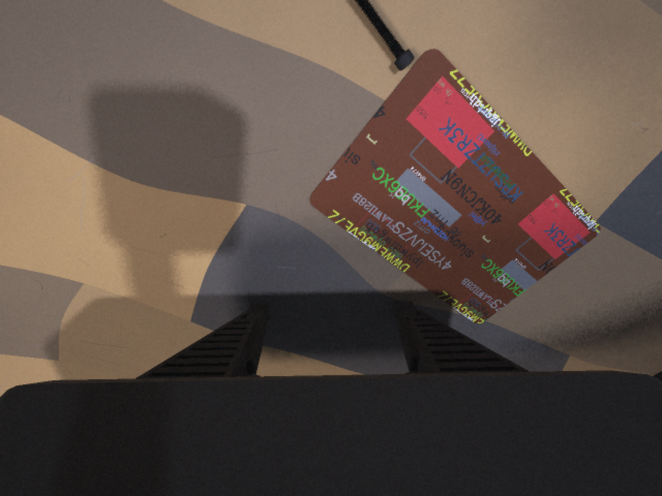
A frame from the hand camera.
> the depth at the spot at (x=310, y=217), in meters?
0.103 metres
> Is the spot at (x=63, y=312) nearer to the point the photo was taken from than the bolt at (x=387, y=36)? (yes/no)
No
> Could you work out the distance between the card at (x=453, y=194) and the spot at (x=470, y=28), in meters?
0.044 metres
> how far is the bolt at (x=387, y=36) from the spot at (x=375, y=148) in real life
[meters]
0.027 metres
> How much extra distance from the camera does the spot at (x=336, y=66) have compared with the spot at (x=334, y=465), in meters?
0.036 metres
